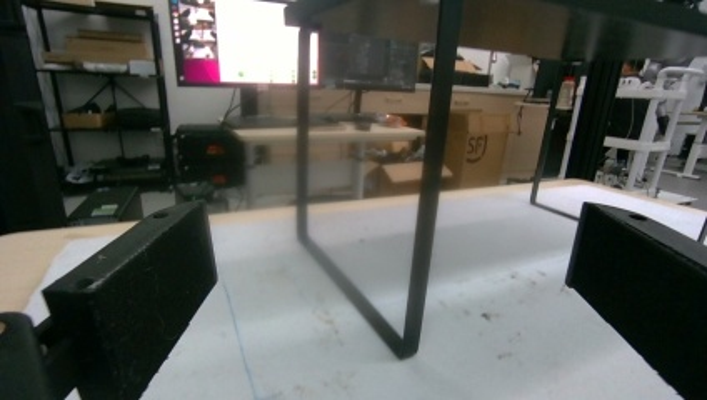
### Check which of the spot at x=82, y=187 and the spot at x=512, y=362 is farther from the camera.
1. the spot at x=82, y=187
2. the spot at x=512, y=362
1. the spot at x=82, y=187

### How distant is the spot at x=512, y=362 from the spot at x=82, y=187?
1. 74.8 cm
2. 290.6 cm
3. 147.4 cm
2. 290.6 cm

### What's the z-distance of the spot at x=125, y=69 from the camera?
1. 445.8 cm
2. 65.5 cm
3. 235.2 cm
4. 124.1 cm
3. 235.2 cm

